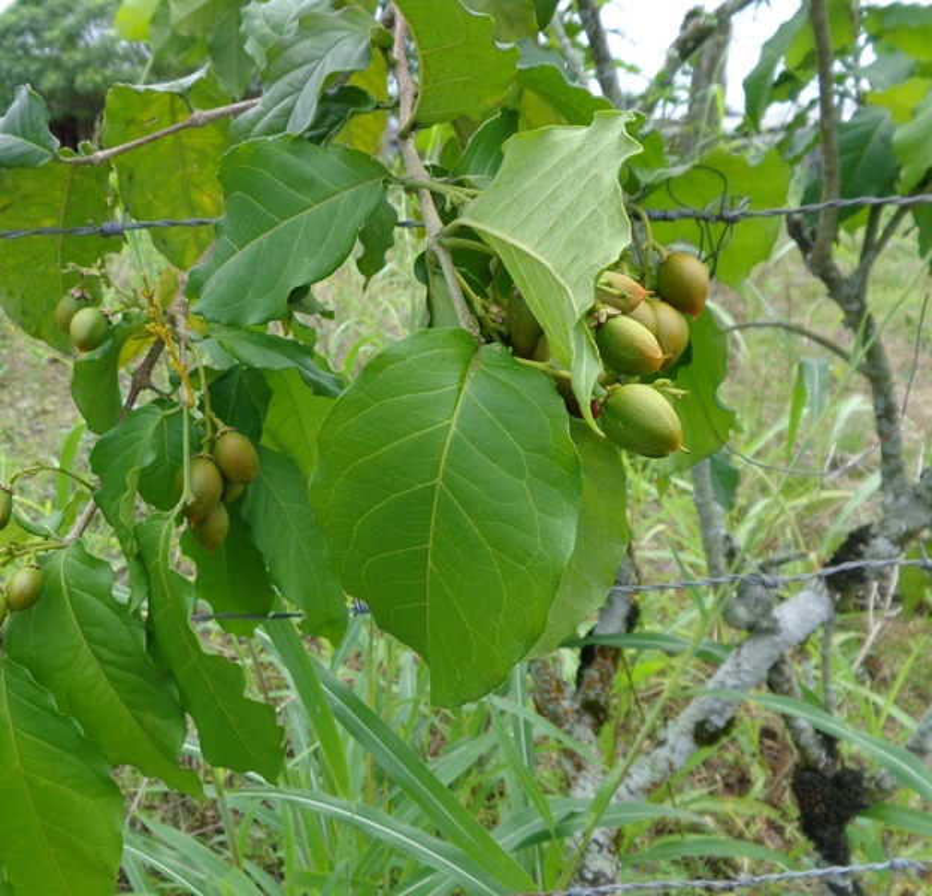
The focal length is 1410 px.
**Question:** What's the grasp width for the cluster of green fruit at (631, 350), in metres?
**Answer:** 0.064 m.

**Question:** How wide is the green fruit at (641, 421), for grasping purposes, in metres?
**Answer:** 0.021 m.

**Question:** Who's farther from the camera here, the brown stem at (423, 175) or the green fruit at (641, 421)?
**Answer:** The brown stem.

**Question:** I'm about to grab the large green leaf at (451, 504). How wide is it, in metres?
**Answer:** 0.084 m.

**Question:** The large green leaf at (451, 504) — how long is it, in metres?
**Answer:** 0.118 m.

